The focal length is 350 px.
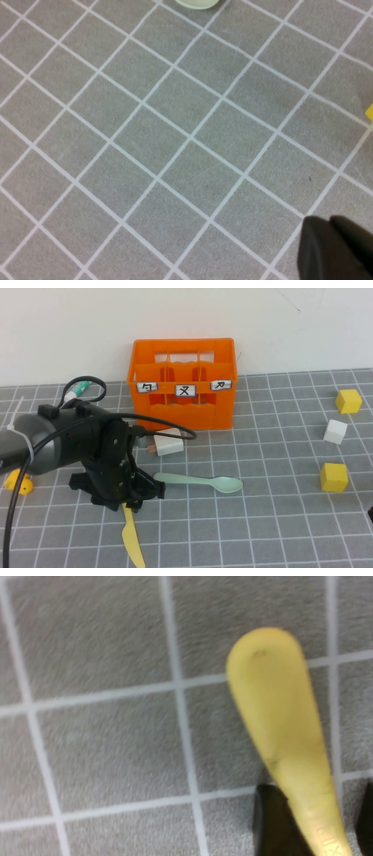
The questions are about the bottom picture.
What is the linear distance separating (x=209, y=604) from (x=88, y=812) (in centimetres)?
8.7

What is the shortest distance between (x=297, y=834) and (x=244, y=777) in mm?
48

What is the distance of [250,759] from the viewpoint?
0.13 meters

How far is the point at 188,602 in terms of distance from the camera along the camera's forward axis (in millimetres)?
118

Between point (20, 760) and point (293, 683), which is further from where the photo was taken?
point (20, 760)

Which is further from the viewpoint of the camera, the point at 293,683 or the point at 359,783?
the point at 359,783

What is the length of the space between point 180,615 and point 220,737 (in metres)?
0.04

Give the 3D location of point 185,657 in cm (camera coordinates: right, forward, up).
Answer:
(0.0, 12.0, 2.2)

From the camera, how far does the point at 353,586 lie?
0.12m

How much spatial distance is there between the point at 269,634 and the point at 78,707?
0.226ft

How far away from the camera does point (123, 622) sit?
0.12 metres

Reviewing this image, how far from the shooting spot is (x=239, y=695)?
110mm

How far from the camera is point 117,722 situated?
4.92 inches

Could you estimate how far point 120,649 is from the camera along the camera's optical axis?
12.0cm

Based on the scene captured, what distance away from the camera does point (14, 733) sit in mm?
126

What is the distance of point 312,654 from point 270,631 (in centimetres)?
2.3

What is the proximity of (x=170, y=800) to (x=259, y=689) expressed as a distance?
5.4cm

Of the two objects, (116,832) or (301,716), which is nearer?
(301,716)

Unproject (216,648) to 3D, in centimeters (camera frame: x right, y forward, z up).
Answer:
(1.1, 11.9, 2.5)

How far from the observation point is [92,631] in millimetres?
119

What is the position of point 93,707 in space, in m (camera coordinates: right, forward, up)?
(-0.032, 0.124, 0.005)
